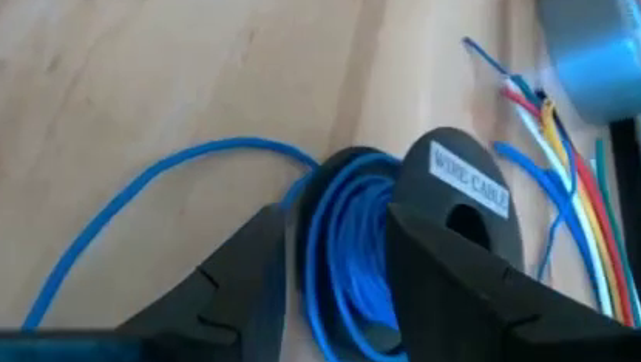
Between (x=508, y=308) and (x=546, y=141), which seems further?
(x=546, y=141)

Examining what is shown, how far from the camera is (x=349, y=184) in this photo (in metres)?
0.14

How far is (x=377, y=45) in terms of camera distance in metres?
0.19

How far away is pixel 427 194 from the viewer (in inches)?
5.09

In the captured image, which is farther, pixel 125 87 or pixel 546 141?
pixel 546 141

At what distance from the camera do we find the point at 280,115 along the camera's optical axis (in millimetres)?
141

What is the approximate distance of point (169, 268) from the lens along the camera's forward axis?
0.350 feet

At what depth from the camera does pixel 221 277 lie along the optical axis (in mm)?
70

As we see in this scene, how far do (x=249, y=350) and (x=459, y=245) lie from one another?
3.9 centimetres

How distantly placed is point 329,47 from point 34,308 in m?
0.12

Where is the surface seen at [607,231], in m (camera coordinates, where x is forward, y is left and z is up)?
(0.349, -0.192, -0.033)

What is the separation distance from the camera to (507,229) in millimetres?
152

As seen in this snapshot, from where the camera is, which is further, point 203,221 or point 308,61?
point 308,61

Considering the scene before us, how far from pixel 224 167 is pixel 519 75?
0.765 ft

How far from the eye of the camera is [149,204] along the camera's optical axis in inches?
4.14

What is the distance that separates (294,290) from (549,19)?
330mm

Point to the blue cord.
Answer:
(357, 254)

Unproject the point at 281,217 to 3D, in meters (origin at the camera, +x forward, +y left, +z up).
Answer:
(0.094, 0.007, -0.007)
